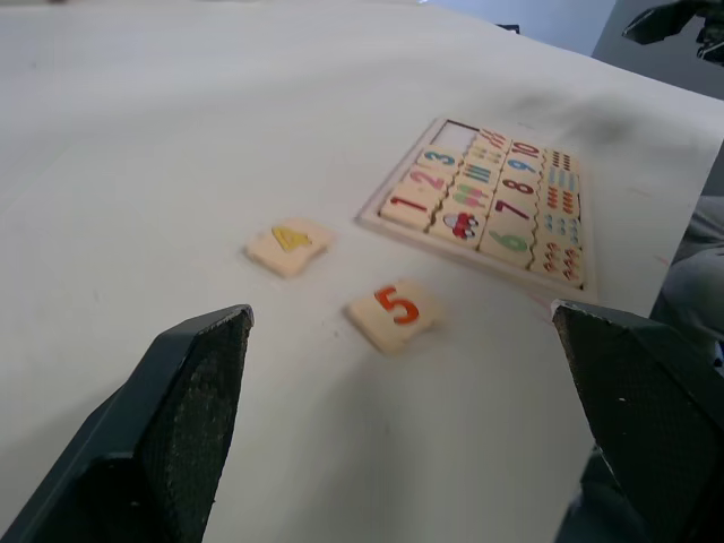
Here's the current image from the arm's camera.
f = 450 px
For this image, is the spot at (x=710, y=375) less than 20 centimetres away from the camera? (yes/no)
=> Yes.
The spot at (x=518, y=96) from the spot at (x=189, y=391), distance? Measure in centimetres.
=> ~49.6 centimetres
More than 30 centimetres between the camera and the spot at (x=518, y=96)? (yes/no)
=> Yes.
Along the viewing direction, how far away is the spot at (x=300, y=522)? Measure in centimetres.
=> 11.8 centimetres or so.
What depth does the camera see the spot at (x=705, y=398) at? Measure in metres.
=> Roughly 0.060 metres from the viewpoint.
